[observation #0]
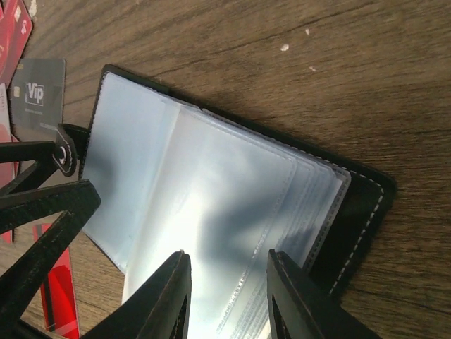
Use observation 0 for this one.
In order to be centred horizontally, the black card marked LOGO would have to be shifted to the right.
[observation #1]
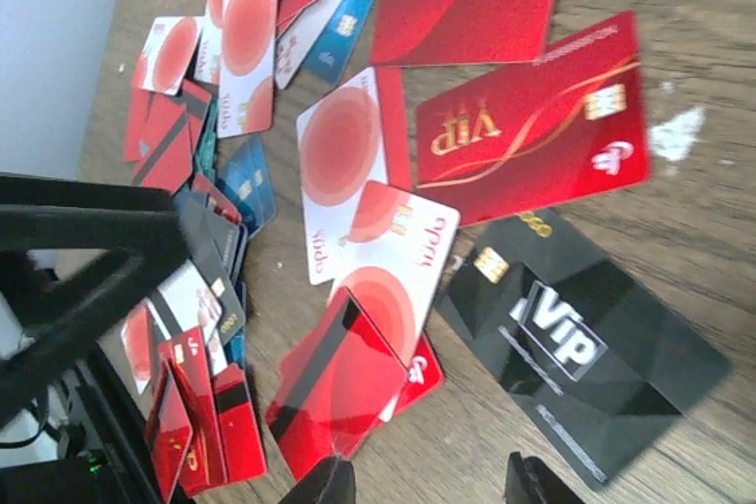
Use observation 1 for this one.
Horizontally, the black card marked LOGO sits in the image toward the right.
